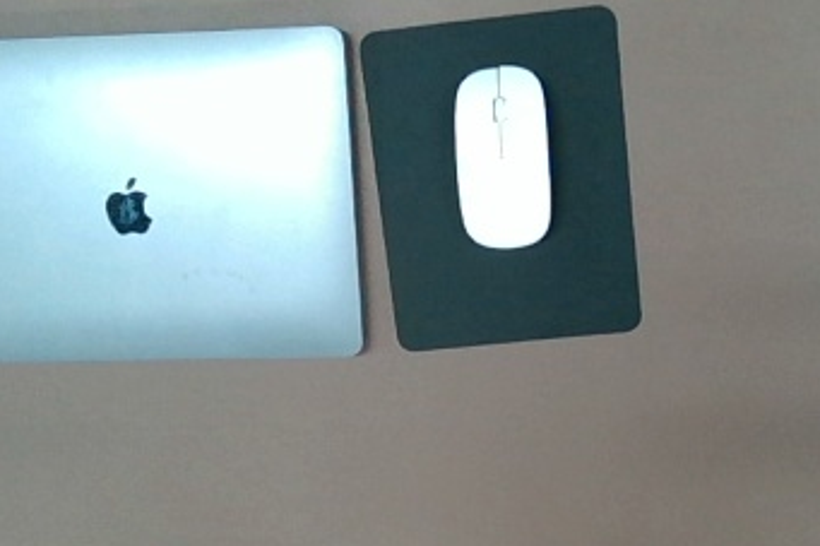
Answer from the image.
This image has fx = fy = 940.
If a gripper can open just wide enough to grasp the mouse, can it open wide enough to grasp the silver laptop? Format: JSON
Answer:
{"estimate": "no"}
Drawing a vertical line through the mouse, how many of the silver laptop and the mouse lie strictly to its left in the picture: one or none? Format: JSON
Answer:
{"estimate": "one"}
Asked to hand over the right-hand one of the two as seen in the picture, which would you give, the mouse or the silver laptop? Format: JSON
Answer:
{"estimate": "the mouse"}
